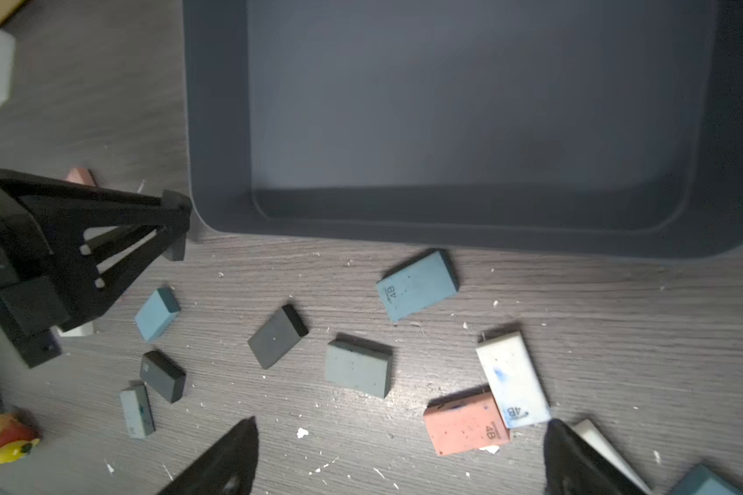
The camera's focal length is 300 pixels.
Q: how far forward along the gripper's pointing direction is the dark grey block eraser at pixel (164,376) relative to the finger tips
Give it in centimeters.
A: Still 12.8 centimeters.
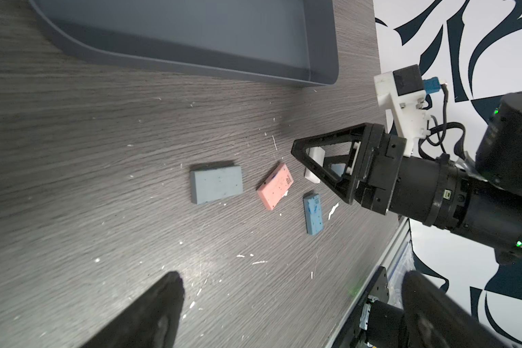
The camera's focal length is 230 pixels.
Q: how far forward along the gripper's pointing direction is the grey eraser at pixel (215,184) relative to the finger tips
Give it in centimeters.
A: Still 10.0 centimeters.
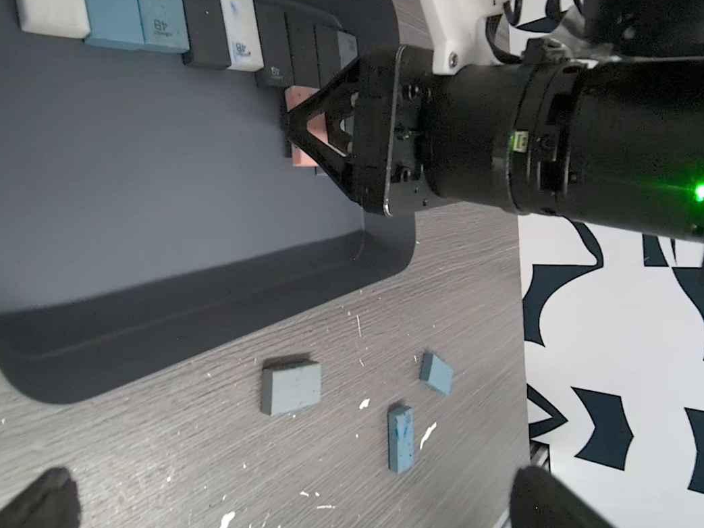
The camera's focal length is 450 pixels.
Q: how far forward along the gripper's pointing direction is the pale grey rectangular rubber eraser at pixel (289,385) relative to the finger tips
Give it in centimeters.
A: Still 15.0 centimeters.
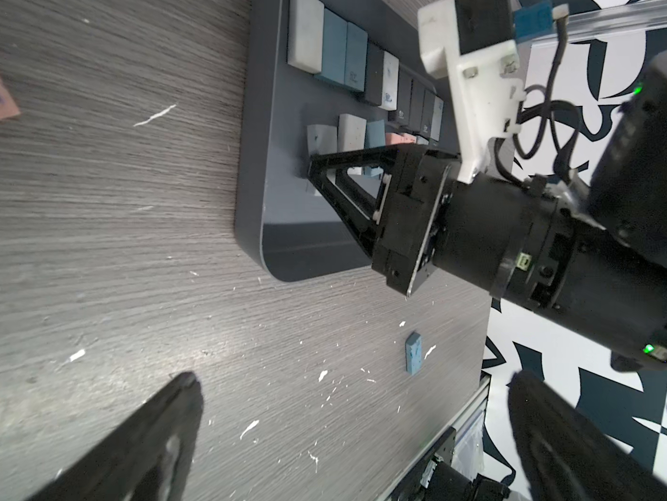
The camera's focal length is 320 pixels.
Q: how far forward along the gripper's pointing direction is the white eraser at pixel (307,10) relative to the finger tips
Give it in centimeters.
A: Still 18.8 centimeters.
